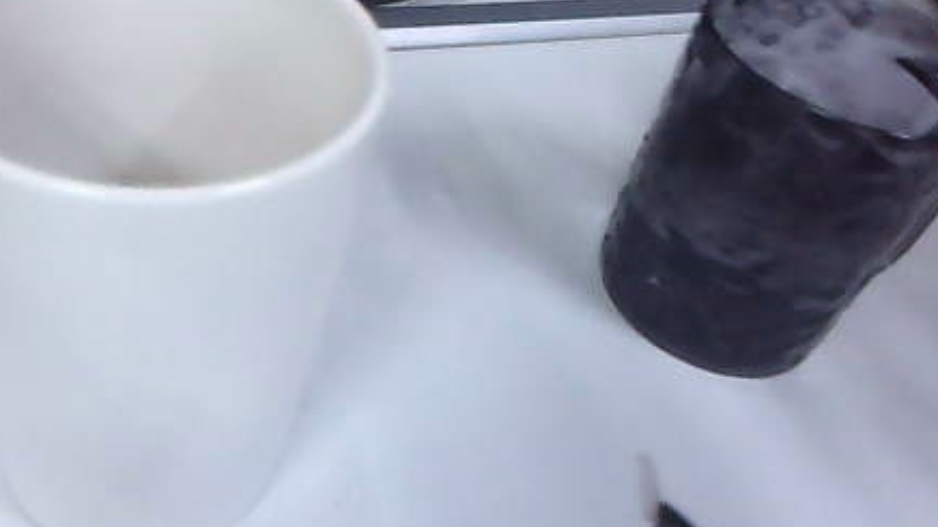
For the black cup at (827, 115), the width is 72 millimeters.
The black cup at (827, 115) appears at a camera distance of 227 millimeters.
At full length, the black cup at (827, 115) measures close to 119 millimeters.
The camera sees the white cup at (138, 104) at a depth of 201 millimeters.
